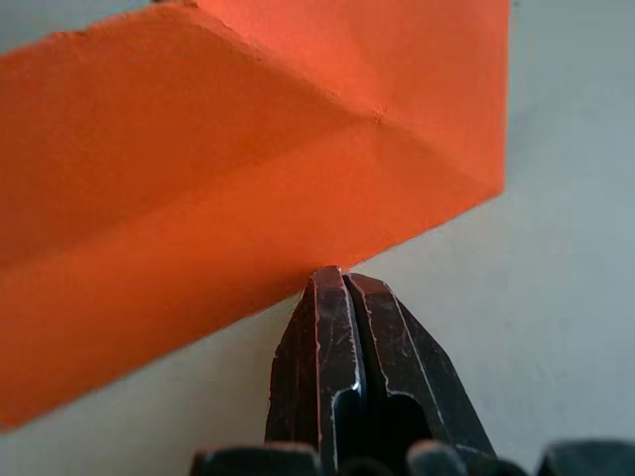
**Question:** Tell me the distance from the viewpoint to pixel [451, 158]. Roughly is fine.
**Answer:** 105 millimetres.

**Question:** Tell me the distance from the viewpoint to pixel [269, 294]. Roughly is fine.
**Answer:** 102 millimetres.

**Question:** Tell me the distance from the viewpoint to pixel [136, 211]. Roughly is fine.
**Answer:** 82 millimetres.

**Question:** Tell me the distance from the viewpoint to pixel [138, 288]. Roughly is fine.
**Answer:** 91 millimetres.

